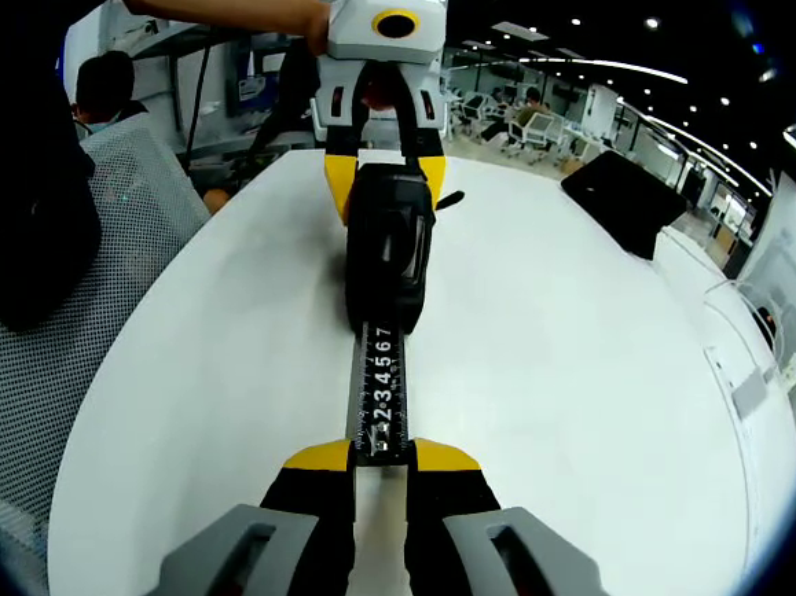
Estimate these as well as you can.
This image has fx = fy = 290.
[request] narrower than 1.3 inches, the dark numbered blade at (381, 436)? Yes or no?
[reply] Yes.
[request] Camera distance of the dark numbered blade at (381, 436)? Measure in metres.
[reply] Roughly 0.118 metres.
